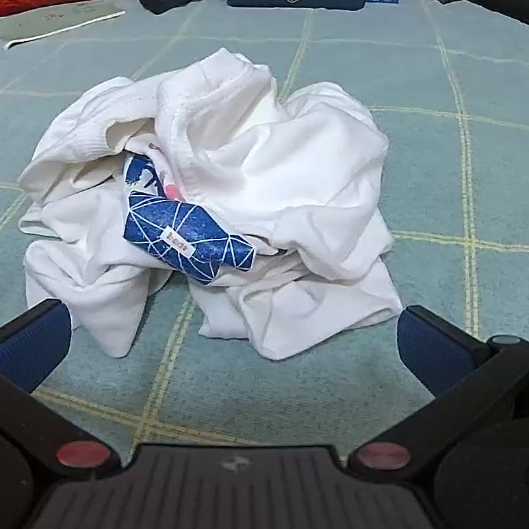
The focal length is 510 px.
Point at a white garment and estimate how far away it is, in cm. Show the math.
Position in the image: (212, 198)
Edge pixels: (193, 63), (216, 338)
Apparent size = sqrt((216 - 193)^2 + (338 - 63)^2) = 276 px
True size: about 13.9 cm
Distance from the camera = focal length * true size / apparent size = 510 * 13.9 / 276 = 25.7 cm
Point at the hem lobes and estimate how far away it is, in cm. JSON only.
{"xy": [116, 321], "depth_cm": 25.1}
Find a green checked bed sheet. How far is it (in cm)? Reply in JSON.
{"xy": [527, 212], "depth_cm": 31.3}
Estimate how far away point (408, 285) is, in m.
0.277
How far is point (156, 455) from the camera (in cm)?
5.6
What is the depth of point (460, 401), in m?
0.067
